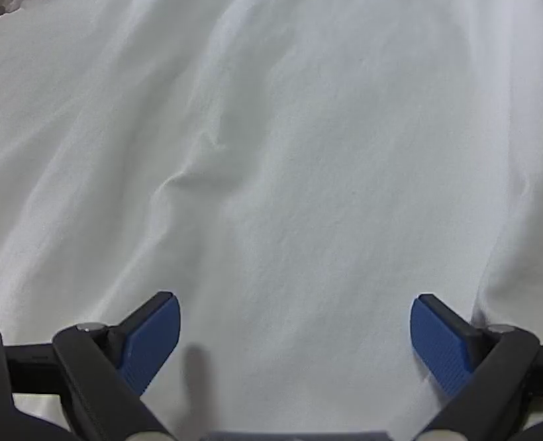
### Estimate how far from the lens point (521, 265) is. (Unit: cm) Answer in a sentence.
In camera coordinates, point (521, 265) has a depth of 12.5 cm.

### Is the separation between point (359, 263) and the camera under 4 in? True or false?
False

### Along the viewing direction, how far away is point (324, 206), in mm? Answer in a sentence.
Measured from the camera, point (324, 206) is 190 mm away.

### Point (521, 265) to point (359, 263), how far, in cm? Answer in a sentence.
Measured in 3D, the distance from point (521, 265) to point (359, 263) is 6.3 cm.

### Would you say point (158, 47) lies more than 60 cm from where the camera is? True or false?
False

